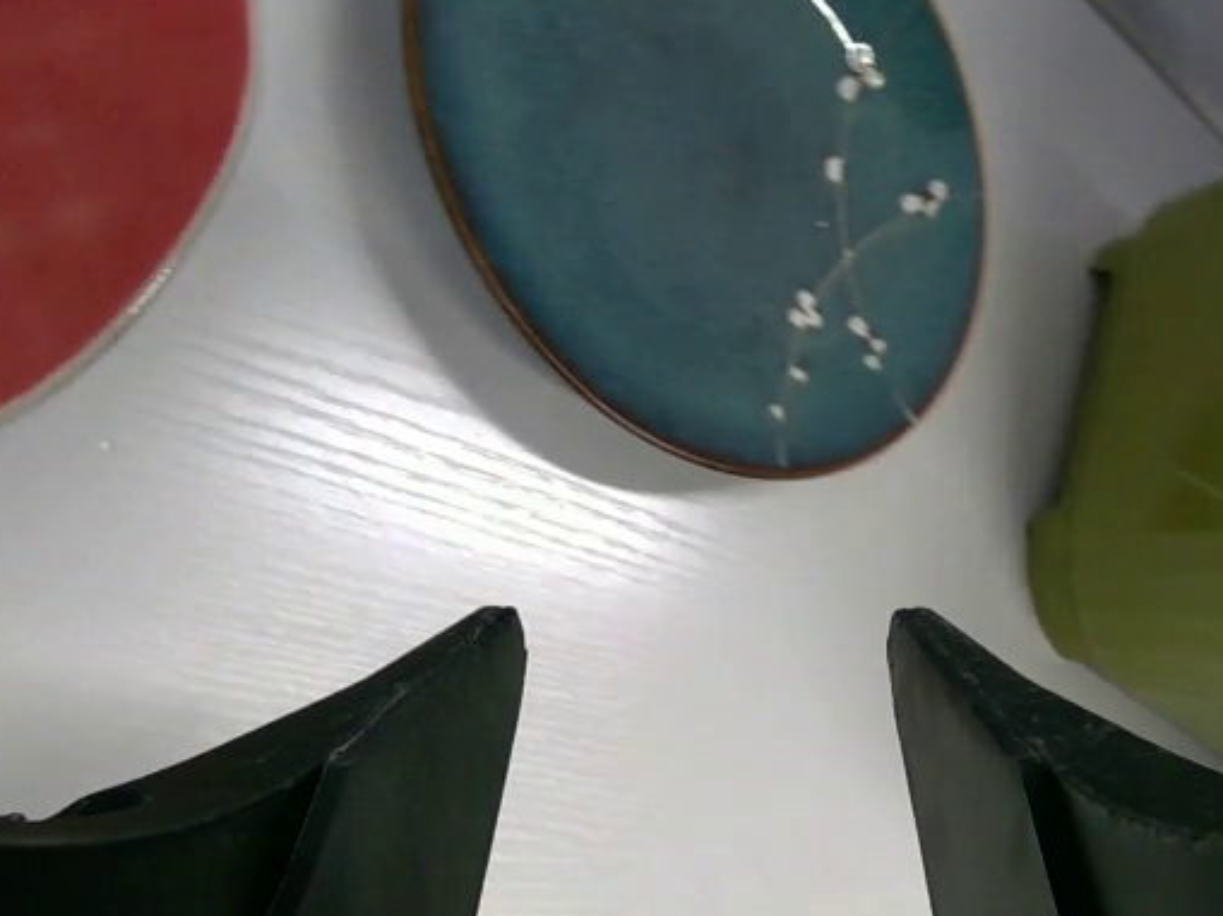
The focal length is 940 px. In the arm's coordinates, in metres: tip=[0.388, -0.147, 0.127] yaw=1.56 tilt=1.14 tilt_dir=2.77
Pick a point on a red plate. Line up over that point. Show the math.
Red plate: pixel (104, 39)
Spot straight below the gripper: (440, 634)
Offset right in the image ≈ -0.082 m
Offset up in the image ≈ 0.119 m
Image right, in the arm's axes = (cos(yaw), sin(yaw)) = (cos(1.56), sin(1.56)) = (0.011, 1.000)
Image up, in the arm's axes = (-sin(yaw), cos(yaw)) = (-1.000, 0.011)
Move = offset right · image right + offset up · image up = -0.082 · (0.011, 1.000) + 0.119 · (-1.000, 0.011) = (-0.120, -0.081) m
Goal = tip + move = (0.388, -0.147) + (-0.120, -0.081) = (0.268, -0.228) m
Length of the move = √((-0.120)² + (-0.081)²) = 0.145 m
Already lined up (within 0.02 m)? 0.145 ≥ 0.02, so no
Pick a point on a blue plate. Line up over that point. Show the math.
Blue plate: pixel (702, 147)
Spot straight below the gripper: (440, 634)
Offset right in the image ≈ 0.073 m
Offset up in the image ≈ 0.151 m
Image right, in the arm's axes = (cos(yaw), sin(yaw)) = (cos(1.56), sin(1.56)) = (0.011, 1.000)
Image up, in the arm's axes = (-sin(yaw), cos(yaw)) = (-1.000, 0.011)
Move = offset right · image right + offset up · image up = 0.073 · (0.011, 1.000) + 0.151 · (-1.000, 0.011) = (-0.150, 0.075) m
Goal = tip + move = (0.388, -0.147) + (-0.150, 0.075) = (0.238, -0.072) m
Length of the move = √((-0.150)² + 0.075²) = 0.168 m
Already lined up (within 0.02 m)? 0.168 ≥ 0.02, so no
